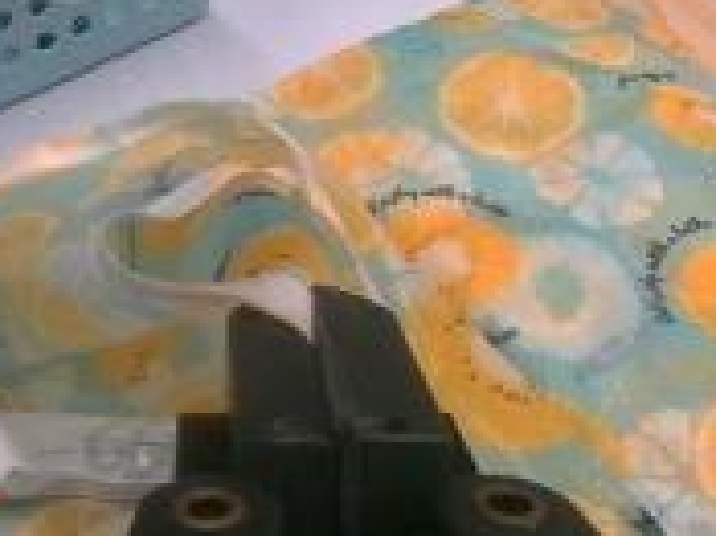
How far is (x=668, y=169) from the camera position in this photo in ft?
1.047

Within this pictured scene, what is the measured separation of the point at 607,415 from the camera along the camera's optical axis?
0.854ft

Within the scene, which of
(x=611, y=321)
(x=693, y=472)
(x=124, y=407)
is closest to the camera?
(x=124, y=407)

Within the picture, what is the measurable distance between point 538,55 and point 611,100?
1.30 inches

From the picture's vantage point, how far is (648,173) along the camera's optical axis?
0.317 meters

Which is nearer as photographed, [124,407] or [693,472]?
[124,407]

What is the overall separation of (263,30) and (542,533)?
320 mm

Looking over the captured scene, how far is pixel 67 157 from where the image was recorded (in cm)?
20.8

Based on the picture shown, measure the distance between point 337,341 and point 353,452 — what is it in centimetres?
2.4

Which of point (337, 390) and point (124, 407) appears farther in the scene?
point (124, 407)

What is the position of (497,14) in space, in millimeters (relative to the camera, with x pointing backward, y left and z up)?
(-365, -52, 99)

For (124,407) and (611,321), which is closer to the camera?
(124,407)

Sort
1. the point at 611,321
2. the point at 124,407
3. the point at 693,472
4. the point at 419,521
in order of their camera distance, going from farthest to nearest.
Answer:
1. the point at 611,321
2. the point at 693,472
3. the point at 124,407
4. the point at 419,521

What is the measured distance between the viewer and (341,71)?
1.109 feet

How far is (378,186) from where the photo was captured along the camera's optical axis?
308 mm

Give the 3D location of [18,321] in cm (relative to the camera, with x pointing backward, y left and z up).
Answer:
(-21.2, 8.5, -1.3)

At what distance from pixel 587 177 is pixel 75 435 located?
7.50 inches

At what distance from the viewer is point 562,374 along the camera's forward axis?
0.879 feet

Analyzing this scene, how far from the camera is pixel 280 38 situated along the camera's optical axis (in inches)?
14.31

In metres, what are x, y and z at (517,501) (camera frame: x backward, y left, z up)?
(-0.077, -0.013, -0.020)

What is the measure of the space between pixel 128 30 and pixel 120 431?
18.4cm

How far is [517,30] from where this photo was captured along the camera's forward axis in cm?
35.9

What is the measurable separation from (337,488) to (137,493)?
15.5cm
